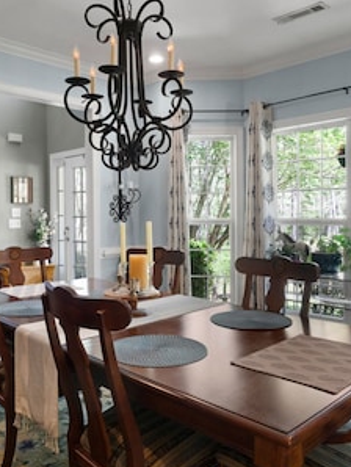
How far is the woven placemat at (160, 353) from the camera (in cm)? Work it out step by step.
Endpoints: (115, 353), (206, 348)
Real span ≈ 34.2 cm
Span in pixels = √((206 − 115)² + (353 − 348)²) = 91 px
Focal length ≈ 440 px
Depth = focal length × real span ÷ span in pixels = 440 × 34.2 ÷ 91 = 165.4 cm
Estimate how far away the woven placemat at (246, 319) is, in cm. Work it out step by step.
Endpoints: (210, 318), (291, 322)
Real span ≈ 37.9 cm
Span in pixels = √((291 − 210)² + (322 − 318)²) = 81 px
Depth = focal length × real span ÷ span in pixels = 440 × 37.9 ÷ 81 = 205.9 cm
